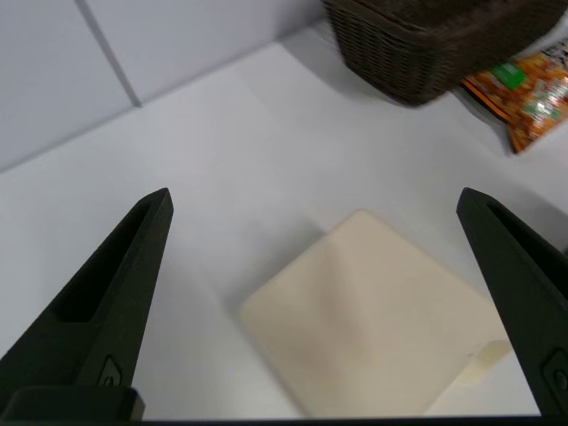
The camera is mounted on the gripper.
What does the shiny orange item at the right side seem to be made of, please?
It seems to be made of thin, shiny plastic wrapping.
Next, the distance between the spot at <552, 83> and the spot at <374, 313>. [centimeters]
29.0
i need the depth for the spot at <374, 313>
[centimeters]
20.8
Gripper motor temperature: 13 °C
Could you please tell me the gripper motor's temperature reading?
The gripper motor temperature reads 13 °C.
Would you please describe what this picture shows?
Two dark gripper fingers reach over a white surface holding a flat cream board with a small pale piece at its edge, a dark brown woven basket and a shiny orange packet.
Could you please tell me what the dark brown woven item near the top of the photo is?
A basket
